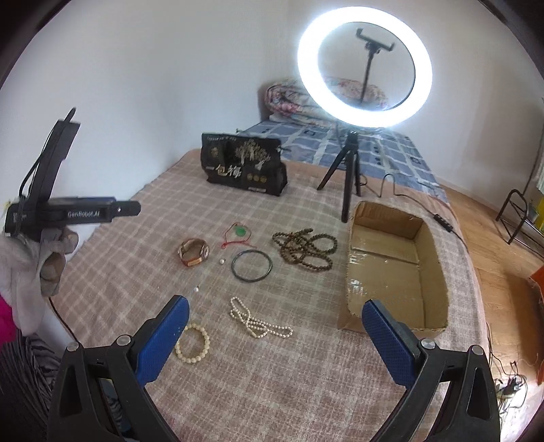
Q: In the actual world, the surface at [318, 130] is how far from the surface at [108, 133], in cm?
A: 101.0
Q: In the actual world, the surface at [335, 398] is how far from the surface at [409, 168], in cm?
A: 93.1
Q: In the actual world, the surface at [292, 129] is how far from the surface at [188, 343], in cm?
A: 109.9
